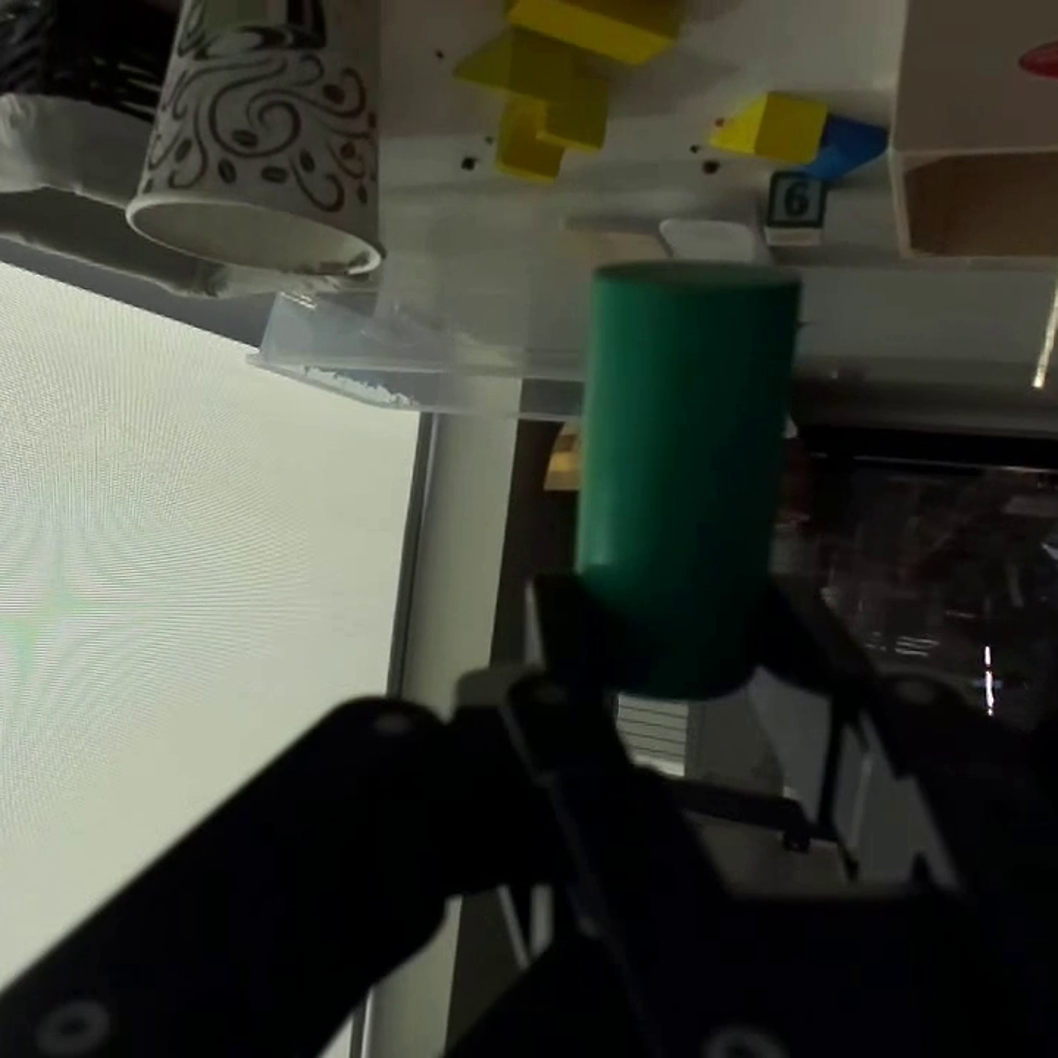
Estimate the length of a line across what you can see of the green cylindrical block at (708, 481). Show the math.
Physical span ≈ 2.8 cm
Endpoints: (581, 473), (779, 486)
Span in pixels = √((779 - 581)² + (486 - 473)²) = 198 px
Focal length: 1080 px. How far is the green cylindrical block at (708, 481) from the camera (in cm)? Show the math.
Distance from the camera = focal length · physical span / span in pixels = 1080 · 2.8 / 198 = 15.3 cm
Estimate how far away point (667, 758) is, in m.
1.426
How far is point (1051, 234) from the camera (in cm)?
44.7
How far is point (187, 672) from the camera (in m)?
0.913
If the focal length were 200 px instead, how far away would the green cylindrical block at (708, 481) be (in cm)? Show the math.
Distance from the camera = focal length · physical span / span in pixels = 200 · 2.8 / 198 = 2.8 cm
